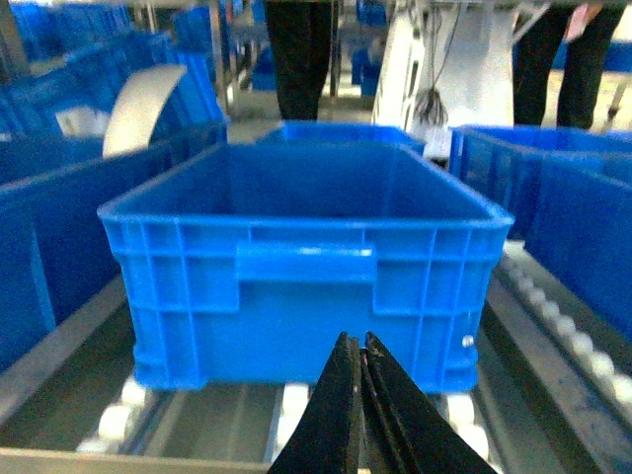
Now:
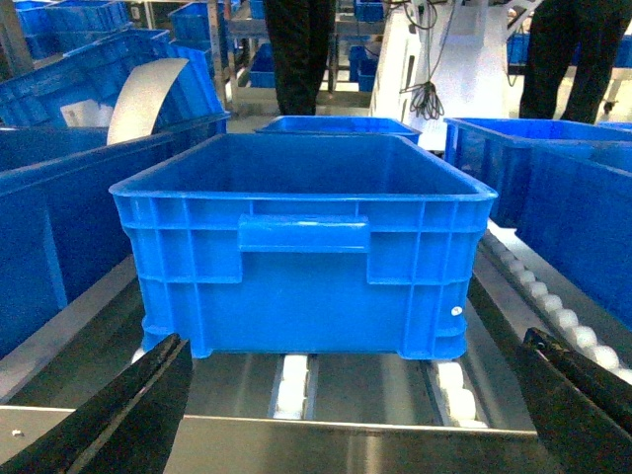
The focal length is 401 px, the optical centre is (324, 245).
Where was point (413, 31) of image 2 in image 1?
[417, 36]
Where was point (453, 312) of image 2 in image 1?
[464, 343]
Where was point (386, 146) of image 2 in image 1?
[391, 159]
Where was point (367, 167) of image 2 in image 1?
[371, 178]
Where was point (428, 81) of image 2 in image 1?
[432, 87]
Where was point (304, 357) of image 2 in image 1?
[305, 388]
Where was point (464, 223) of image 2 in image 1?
[478, 251]
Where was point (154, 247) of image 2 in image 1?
[146, 274]
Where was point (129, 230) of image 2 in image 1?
[119, 256]
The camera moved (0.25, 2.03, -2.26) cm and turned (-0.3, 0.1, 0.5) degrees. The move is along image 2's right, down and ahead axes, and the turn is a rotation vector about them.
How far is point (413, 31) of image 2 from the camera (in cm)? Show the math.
Match in image 1: (417, 36)
Lens distortion: small
Without the rotation = (417, 36) rotated by (0.3, -0.1, -0.5) degrees = (415, 33)
Disparity in x = 415 − 413 = 2 px, too small to triangulate
Estimated depth ≈ 149.8 cm
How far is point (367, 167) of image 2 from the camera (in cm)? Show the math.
Match in image 1: (371, 178)
Lens distortion: small
Without the rotation = (371, 178) rotated by (0.3, -0.1, -0.5) degrees = (370, 175)
Disparity in y = 175 − 167 = 8 px, too small to triangulate
Estimated depth ≈ 72.9 cm
